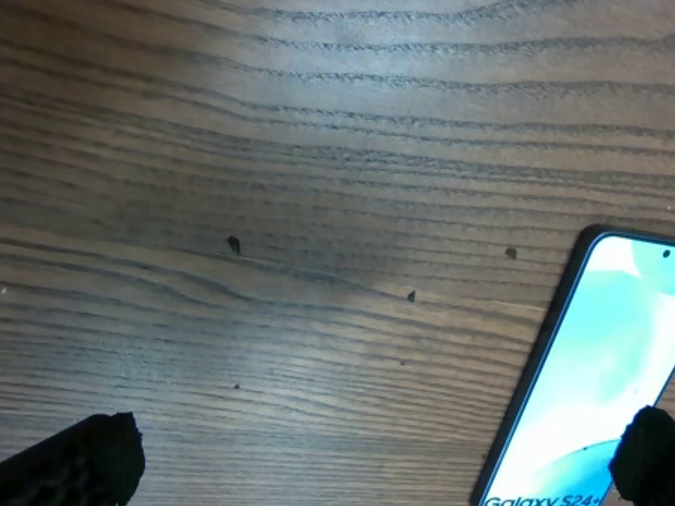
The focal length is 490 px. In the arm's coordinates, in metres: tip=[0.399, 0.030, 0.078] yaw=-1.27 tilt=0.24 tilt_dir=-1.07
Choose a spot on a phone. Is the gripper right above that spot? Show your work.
Phone: at (644, 279)
Where the gripper would land: (300, 271)
Offset right in the picture ~ 0.141 m
Offset up in the picture ~ -0.012 m
Picture right, in the arm's axes = (cos(yaw), sin(yaw)) = (cos(-1.27), sin(-1.27)) = (0.296, -0.955)
Picture up, in the arm's axes = (-sin(yaw), cos(yaw)) = (0.955, 0.296)
Move = offset right * picture right + offset up * picture up = 0.141 * (0.296, -0.955) + (-0.012) * (0.955, 0.296) = (0.030, -0.138) m
Target = tip + move = (0.399, 0.030) + (0.030, -0.138) = (0.429, -0.108) m
Distance to move = sqrt(0.030**2 + (-0.138)**2) = 0.141 m
Lined up (within 0.02 m)? 0.141 >= 0.02, so no
